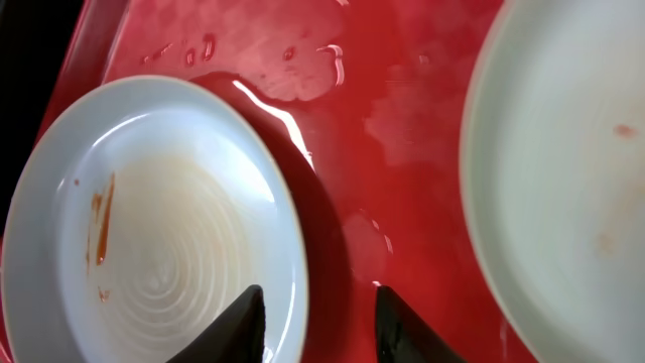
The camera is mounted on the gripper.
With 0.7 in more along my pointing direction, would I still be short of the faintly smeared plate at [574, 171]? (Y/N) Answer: Y.
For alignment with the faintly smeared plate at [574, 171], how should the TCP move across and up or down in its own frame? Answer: 3.5 in to the right, then 1.0 in up.
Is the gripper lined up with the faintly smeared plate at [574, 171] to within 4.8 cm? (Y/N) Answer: N.
